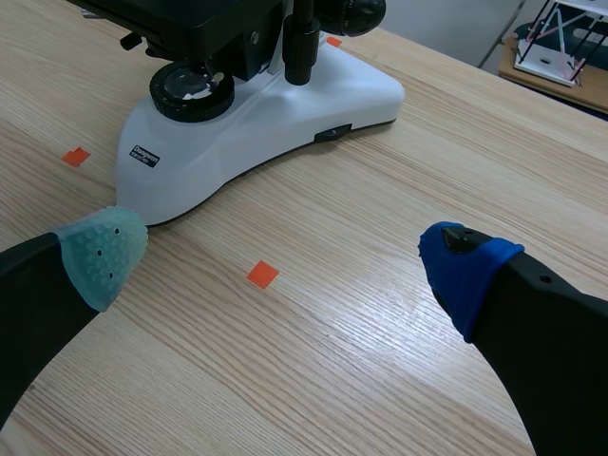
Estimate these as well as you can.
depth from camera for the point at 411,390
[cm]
It's 26.7 centimeters away.

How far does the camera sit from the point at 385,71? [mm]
Estimated at 471 millimeters.

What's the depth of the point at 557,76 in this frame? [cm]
It's about 101.0 centimeters away.

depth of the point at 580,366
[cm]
The camera is 6.6 centimeters from the point at 580,366.

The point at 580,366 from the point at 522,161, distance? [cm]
It's about 40.0 centimeters.

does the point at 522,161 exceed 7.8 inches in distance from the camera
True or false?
True.

